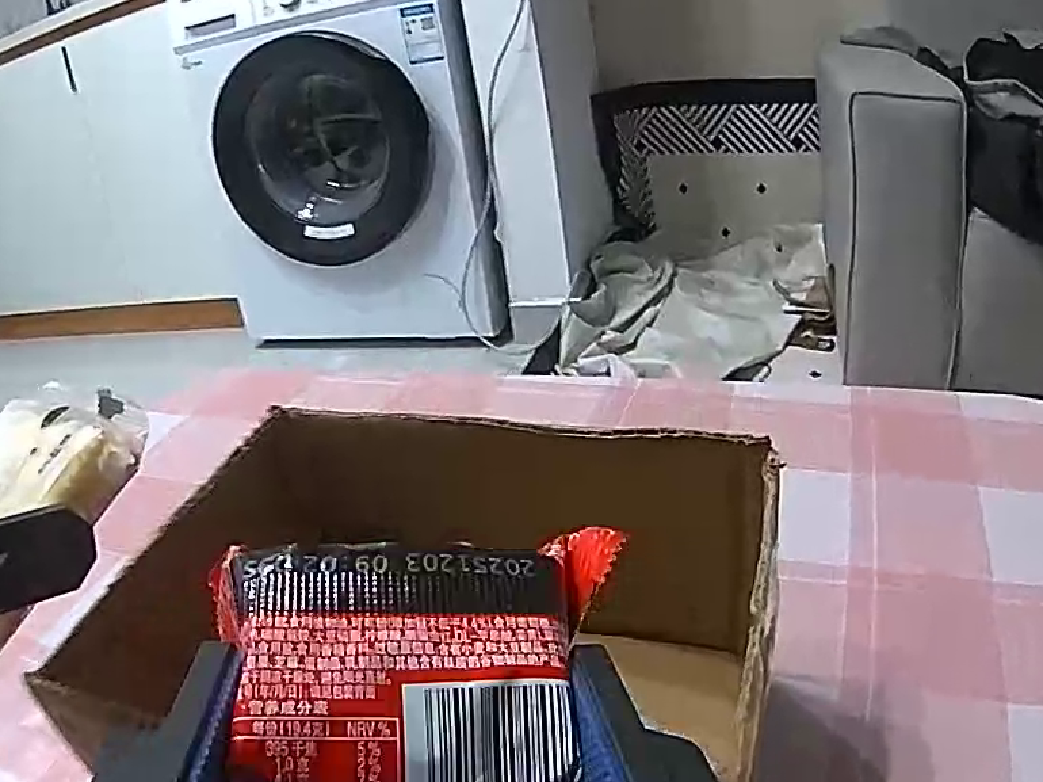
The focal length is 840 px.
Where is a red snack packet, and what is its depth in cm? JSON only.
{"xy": [404, 700], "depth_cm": 11.0}
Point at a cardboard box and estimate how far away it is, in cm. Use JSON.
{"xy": [683, 614], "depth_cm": 34.5}
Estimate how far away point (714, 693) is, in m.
0.33
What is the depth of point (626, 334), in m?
1.81
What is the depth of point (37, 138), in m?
2.30
